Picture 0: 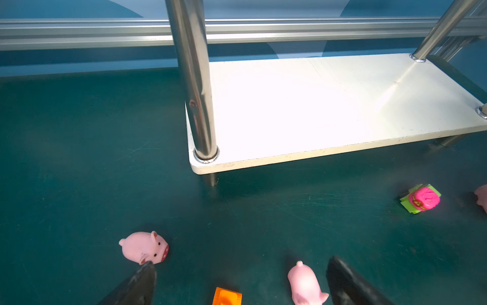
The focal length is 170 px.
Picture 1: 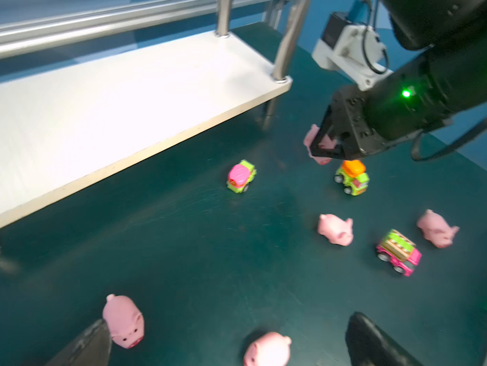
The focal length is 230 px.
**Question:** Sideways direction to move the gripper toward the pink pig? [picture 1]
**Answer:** Right.

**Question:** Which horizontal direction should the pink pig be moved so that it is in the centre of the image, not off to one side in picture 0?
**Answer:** Right.

